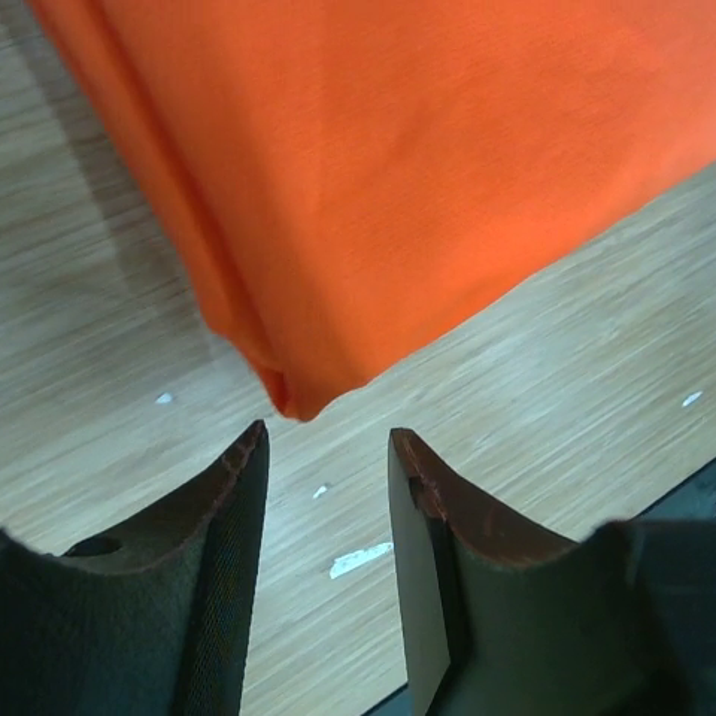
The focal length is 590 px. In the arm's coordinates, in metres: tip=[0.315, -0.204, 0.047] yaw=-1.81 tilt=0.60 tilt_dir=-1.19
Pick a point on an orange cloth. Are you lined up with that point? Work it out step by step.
Orange cloth: pixel (358, 167)
Spot straight below the gripper: (272, 367)
Gap right in the picture ~ 0.006 m
Gap up in the picture ~ 0.065 m
Picture right, in the arm's axes = (cos(yaw), sin(yaw)) = (cos(-1.81), sin(-1.81)) = (-0.237, -0.972)
Picture up, in the arm's axes = (-sin(yaw), cos(yaw)) = (0.972, -0.237)
Move = gap right * picture right + gap up * picture up = 0.006 * (-0.237, -0.972) + 0.065 * (0.972, -0.237) = (0.062, -0.021) m
Goal = tip + move = (0.315, -0.204) + (0.062, -0.021) = (0.377, -0.225) m
Distance to move = sqrt(0.062**2 + (-0.021)**2) = 0.065 m
Lined up (within 0.02 m)? 0.065 >= 0.02, so no
